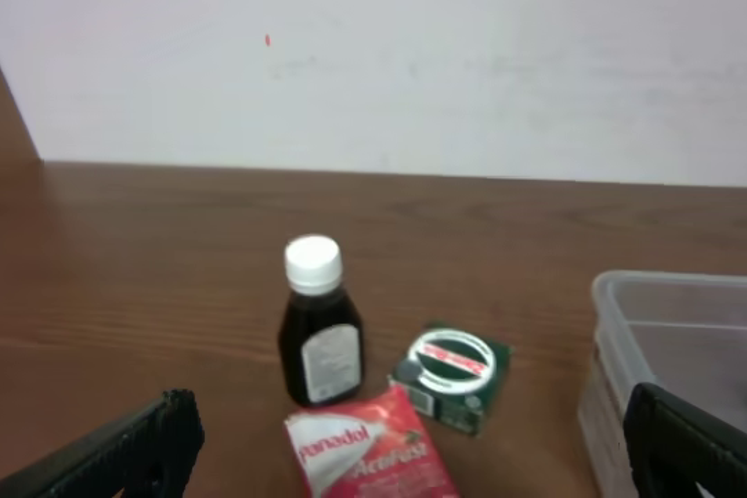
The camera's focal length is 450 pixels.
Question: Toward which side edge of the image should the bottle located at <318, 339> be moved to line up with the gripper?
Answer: right

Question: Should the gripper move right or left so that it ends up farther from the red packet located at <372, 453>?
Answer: right

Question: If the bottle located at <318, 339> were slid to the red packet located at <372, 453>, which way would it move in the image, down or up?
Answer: down

